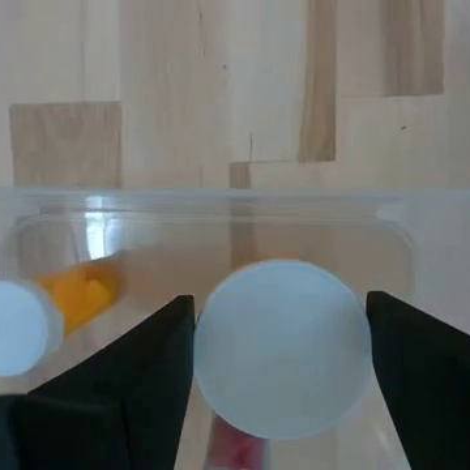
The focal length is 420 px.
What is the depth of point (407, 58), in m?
0.169
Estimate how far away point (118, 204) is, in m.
0.174
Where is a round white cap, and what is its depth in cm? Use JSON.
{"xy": [281, 353], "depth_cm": 10.1}
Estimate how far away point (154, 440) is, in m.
0.074
